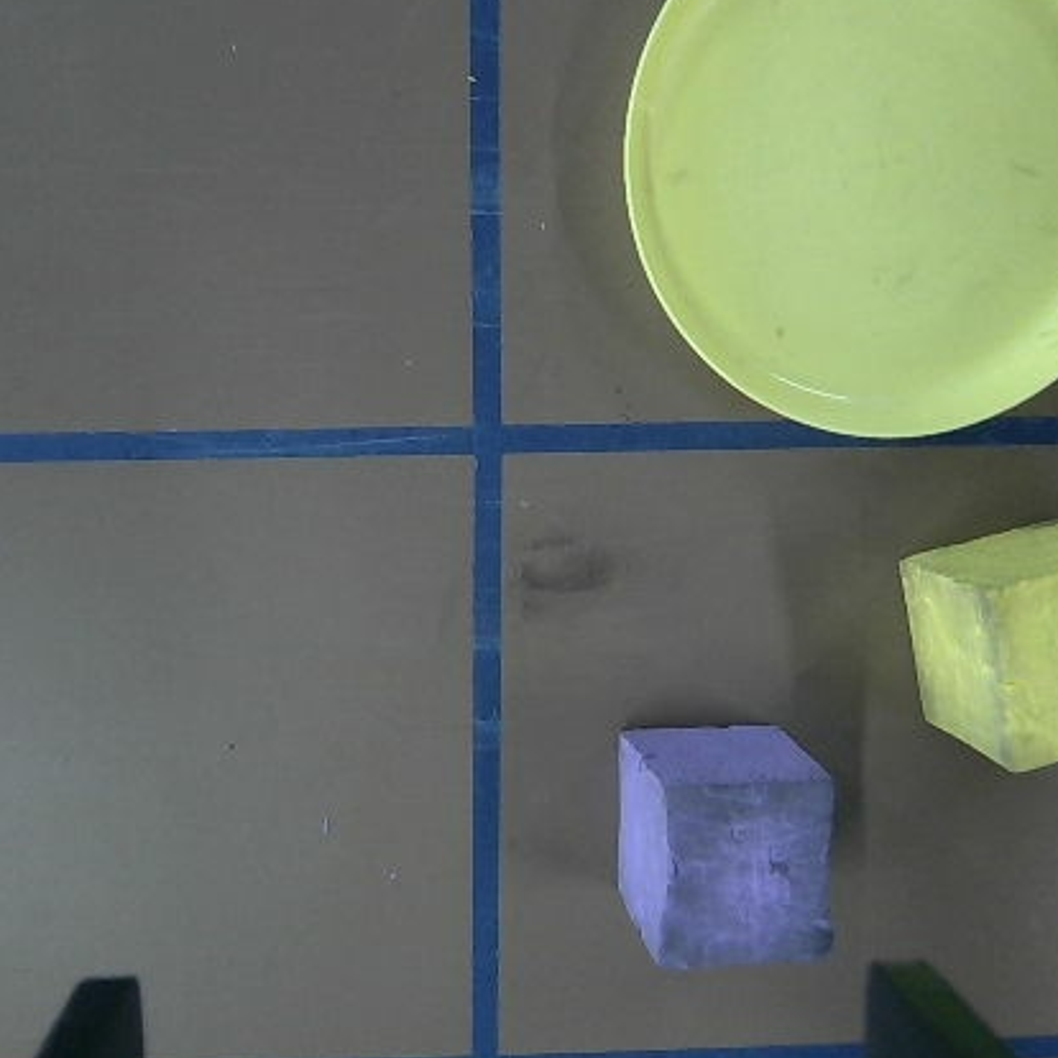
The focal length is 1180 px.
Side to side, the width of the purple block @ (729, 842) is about 7.6 centimeters.
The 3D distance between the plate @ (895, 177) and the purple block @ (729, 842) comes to 23.0 centimeters.
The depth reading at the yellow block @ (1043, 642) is 36.9 centimeters.
